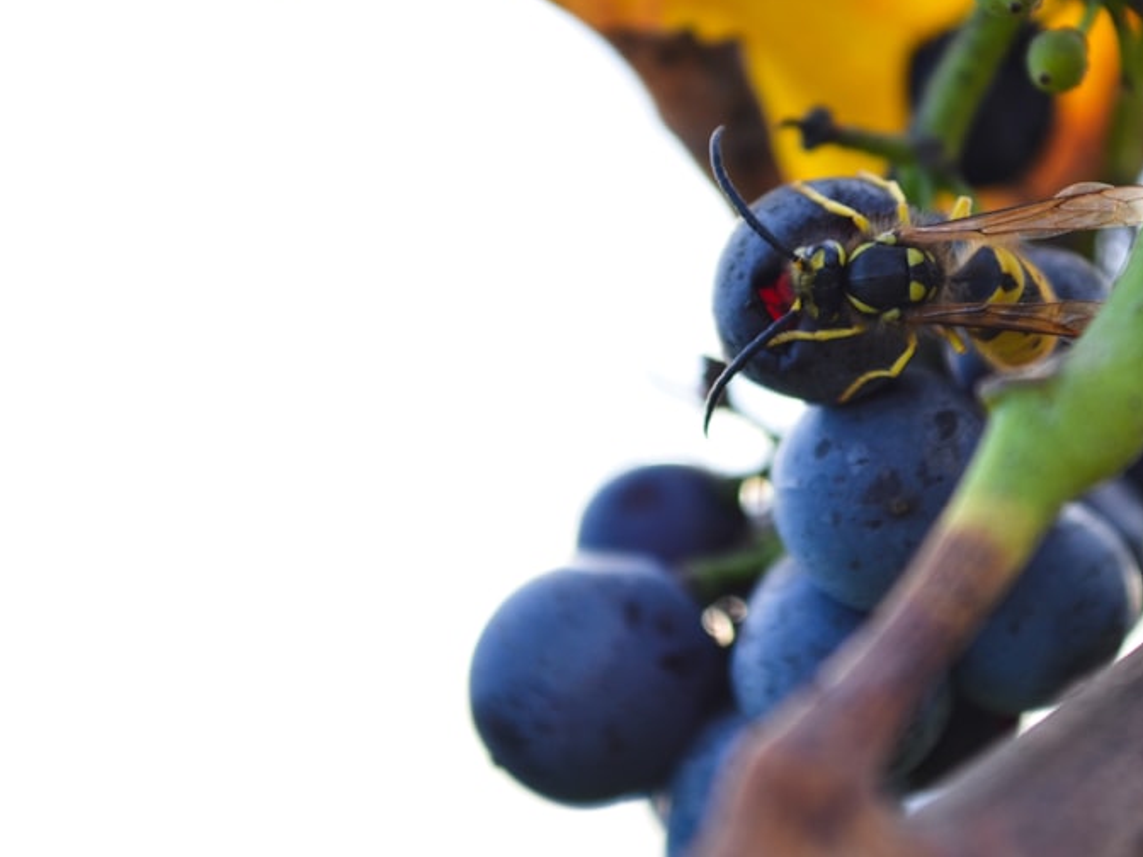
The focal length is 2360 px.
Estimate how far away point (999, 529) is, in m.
0.08
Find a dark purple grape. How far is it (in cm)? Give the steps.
Position in the image: (596, 679)
Edge pixels: (504, 767), (684, 590)
Size in the image = √((684 − 504)² + (767 − 590)²) = 252 px
Real size ≈ 1.5 cm
Depth = focal length × real size / size in the image = 2360 × 1.5 / 252 = 14.0 cm
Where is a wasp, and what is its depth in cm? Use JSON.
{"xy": [929, 276], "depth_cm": 11.7}
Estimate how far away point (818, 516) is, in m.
0.12
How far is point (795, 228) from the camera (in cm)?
11.9
